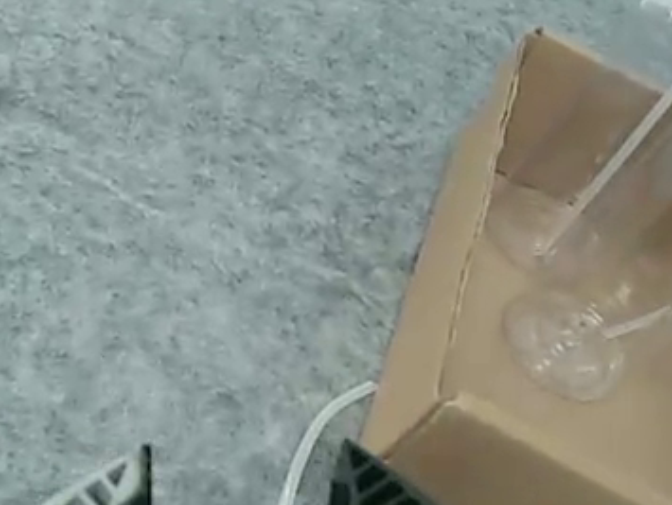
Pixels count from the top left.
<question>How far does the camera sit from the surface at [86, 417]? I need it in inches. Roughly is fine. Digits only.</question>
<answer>8</answer>
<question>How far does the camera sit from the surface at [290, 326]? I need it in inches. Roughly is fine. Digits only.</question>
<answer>9</answer>
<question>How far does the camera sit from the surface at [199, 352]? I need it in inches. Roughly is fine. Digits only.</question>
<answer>9</answer>
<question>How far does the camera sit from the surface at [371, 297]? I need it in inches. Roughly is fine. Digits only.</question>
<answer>10</answer>
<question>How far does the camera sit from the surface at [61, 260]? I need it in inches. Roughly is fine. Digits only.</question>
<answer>9</answer>
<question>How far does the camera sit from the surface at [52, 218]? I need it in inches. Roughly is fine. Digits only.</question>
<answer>9</answer>
